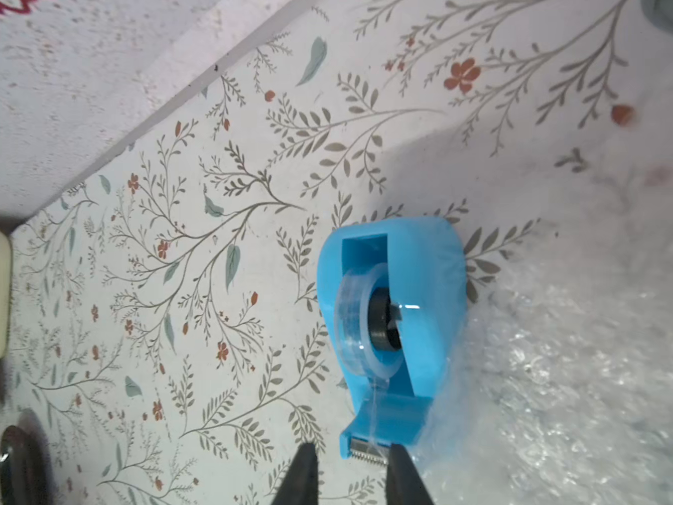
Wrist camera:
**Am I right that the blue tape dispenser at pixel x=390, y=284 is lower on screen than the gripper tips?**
no

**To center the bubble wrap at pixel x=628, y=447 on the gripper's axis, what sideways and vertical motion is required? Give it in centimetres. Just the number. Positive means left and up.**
-10.2, -2.2

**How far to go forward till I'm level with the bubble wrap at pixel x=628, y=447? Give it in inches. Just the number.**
0.9

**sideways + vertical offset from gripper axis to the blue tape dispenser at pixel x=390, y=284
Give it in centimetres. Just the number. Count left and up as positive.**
-1.4, 2.8

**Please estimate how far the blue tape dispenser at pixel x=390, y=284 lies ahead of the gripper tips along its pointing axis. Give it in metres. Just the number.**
0.050

